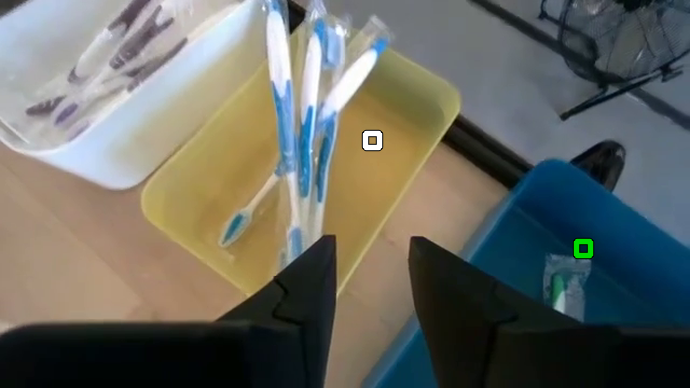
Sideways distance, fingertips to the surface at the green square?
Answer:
7 inches right
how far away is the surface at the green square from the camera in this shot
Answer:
10 inches
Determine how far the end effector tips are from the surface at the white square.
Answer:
8 inches
